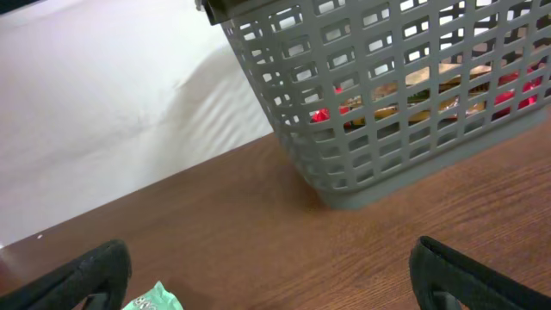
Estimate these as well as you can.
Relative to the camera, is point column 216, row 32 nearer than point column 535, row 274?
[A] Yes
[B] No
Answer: [B]
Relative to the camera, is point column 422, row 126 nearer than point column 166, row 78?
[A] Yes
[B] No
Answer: [A]
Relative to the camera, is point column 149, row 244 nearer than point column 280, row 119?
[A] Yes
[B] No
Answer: [B]
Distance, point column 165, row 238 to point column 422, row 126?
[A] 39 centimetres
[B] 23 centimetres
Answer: [A]
